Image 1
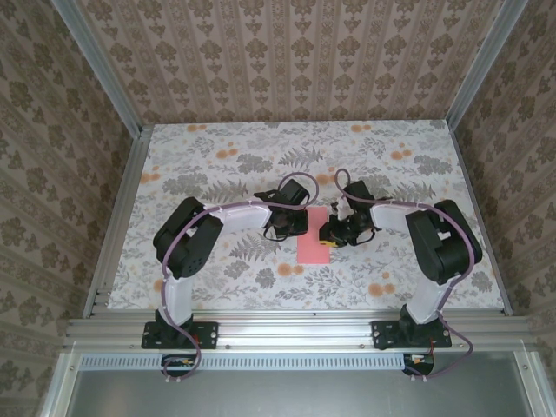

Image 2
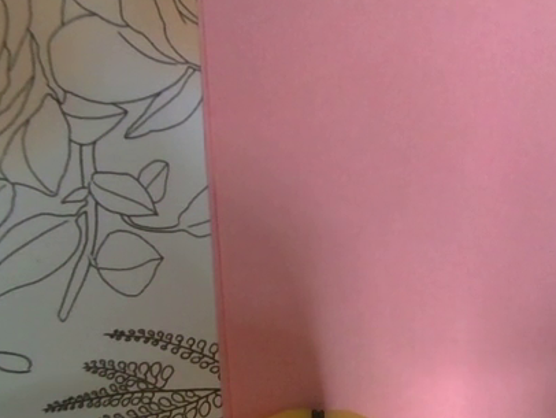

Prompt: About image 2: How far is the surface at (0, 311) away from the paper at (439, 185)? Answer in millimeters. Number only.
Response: 71

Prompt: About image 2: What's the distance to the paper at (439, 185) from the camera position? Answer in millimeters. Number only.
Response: 92

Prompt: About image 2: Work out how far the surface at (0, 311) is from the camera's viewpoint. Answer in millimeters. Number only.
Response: 73

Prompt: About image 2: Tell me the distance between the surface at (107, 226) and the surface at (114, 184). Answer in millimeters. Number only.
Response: 6

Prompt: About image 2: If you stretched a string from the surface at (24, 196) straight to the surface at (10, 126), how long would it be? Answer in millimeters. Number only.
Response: 9

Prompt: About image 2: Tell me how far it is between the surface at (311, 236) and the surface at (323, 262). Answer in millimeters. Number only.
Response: 5

